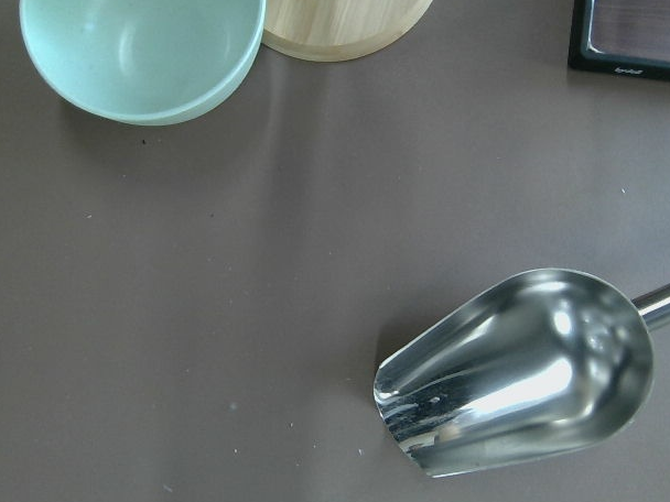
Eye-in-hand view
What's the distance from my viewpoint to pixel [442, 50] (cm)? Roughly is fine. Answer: Approx. 33cm.
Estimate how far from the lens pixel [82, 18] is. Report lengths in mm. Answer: Approx. 308mm.
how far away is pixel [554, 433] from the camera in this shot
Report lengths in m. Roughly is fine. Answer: Approx. 0.28m.
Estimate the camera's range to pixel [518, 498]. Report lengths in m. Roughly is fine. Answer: Approx. 0.30m.
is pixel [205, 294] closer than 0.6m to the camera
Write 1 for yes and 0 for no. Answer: 1
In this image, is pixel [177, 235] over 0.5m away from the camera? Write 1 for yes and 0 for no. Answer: 0
